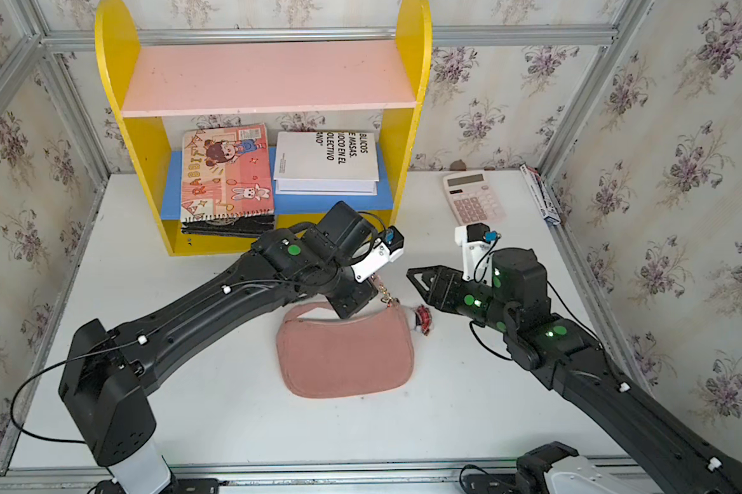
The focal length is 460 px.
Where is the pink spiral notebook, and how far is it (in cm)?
(227, 174), 102.1 cm
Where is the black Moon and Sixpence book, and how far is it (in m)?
(211, 226), 1.082 m
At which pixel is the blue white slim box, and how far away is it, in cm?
(540, 188), 120.0 cm
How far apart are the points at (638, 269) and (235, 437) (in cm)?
89.6
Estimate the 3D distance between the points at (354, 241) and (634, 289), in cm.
72.1
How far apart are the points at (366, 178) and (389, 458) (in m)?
0.524
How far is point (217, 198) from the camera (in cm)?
97.3
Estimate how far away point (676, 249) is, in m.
0.869
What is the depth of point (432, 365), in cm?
89.1
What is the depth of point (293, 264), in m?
0.535
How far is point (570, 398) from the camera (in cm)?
55.0
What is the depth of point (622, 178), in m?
1.008
